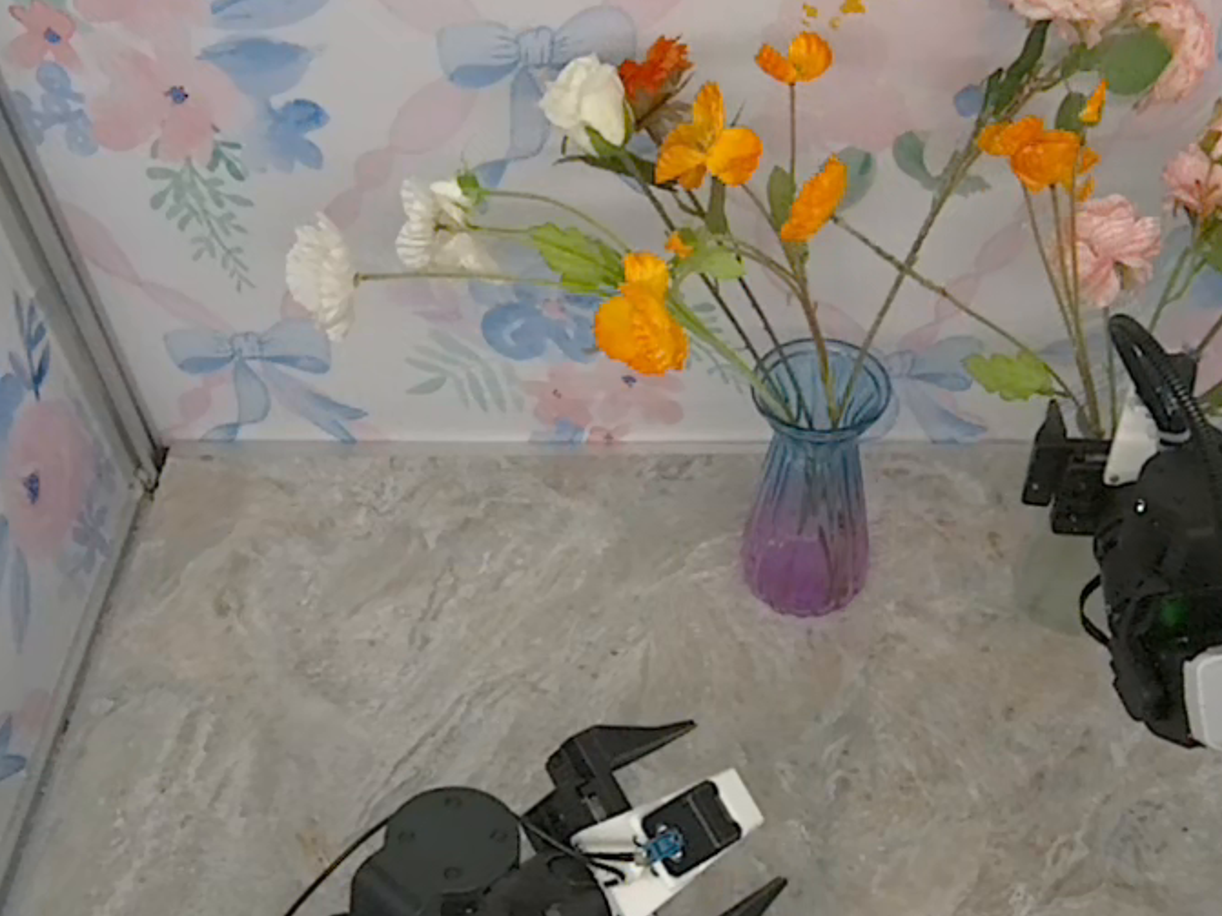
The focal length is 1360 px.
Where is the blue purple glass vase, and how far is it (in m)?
(805, 554), 1.083 m
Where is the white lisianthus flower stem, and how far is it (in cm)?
(450, 224), 81.1 cm
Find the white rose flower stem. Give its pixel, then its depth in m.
(587, 99), 0.838 m
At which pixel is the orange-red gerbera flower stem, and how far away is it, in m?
(651, 88), 0.886 m
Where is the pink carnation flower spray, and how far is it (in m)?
(1166, 51), 0.907 m
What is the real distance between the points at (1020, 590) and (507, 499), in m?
0.45
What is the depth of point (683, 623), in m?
1.12
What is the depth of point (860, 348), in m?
0.99
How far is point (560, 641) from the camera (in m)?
1.10
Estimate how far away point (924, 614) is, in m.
1.12
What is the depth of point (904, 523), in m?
1.19
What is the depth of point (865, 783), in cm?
102.2
